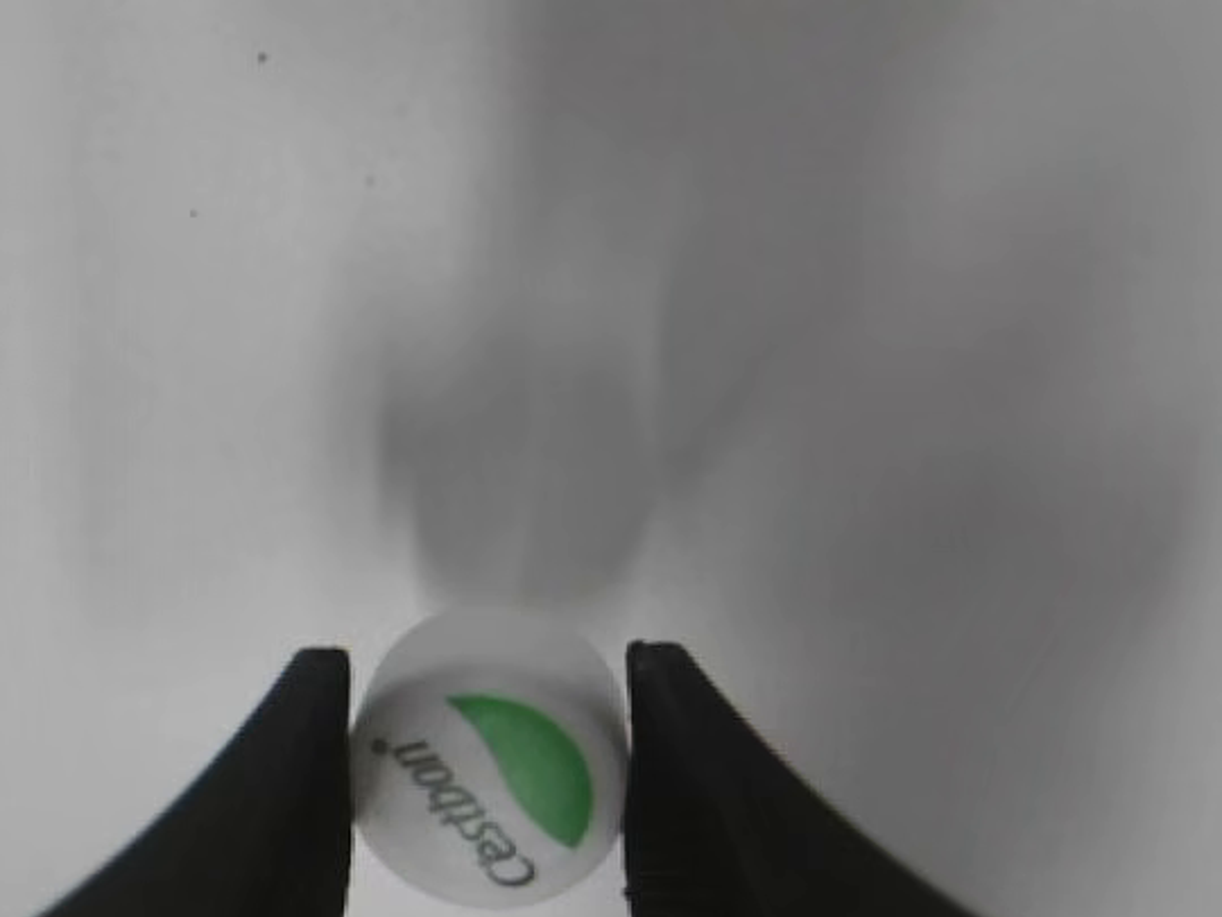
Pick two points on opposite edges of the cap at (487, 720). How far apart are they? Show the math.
Actual size ≈ 3.0 cm
Edge pixels: (487, 612), (487, 909)
Apparent size = 909 − 612 = 297 px
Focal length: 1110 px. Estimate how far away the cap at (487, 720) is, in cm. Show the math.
Distance = focal length × actual size / apparent size = 1110 × 3.0 / 297 = 11.2 cm
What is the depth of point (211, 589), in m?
0.15
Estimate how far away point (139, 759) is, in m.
0.16
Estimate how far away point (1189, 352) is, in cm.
13.6
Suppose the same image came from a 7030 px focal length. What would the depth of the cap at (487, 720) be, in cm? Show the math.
Distance = focal length × actual size / apparent size = 7030 × 3.0 / 297 = 71.0 cm
